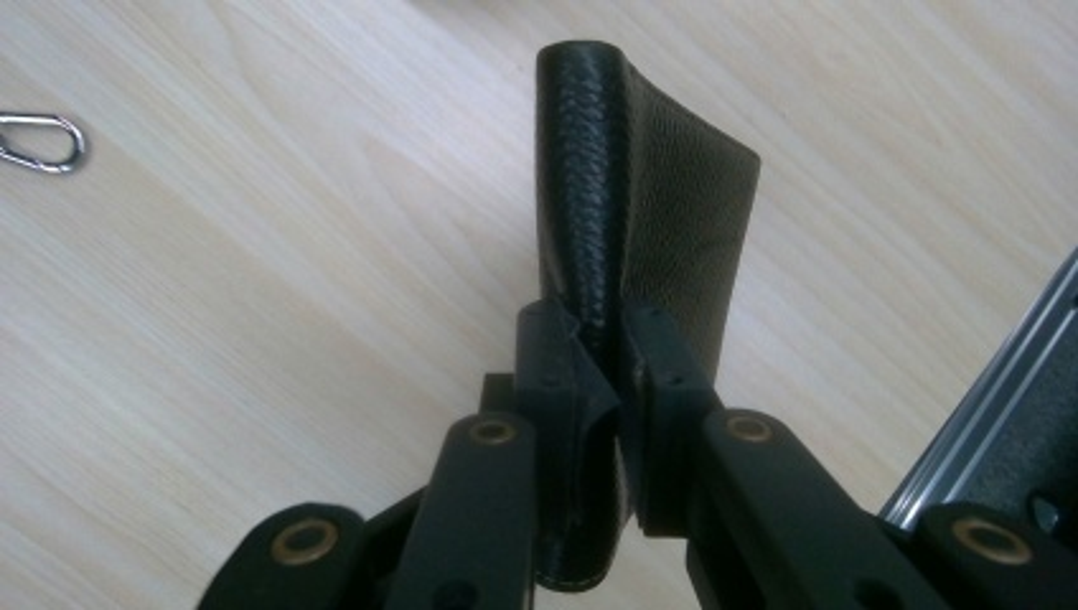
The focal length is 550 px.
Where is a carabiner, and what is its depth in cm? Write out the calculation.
Position in the image: (69, 161)
Opposite edges: (40, 170), (44, 115)
Size in the image = sqrt((44 - 40)^2 + (170 - 115)^2) = 55 px
Actual size ≈ 2.1 cm
Depth = focal length * actual size / size in the image = 550 * 2.1 / 55 = 21.0 cm
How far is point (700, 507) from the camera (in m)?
0.075
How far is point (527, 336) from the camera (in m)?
0.094
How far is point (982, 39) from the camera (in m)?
0.251
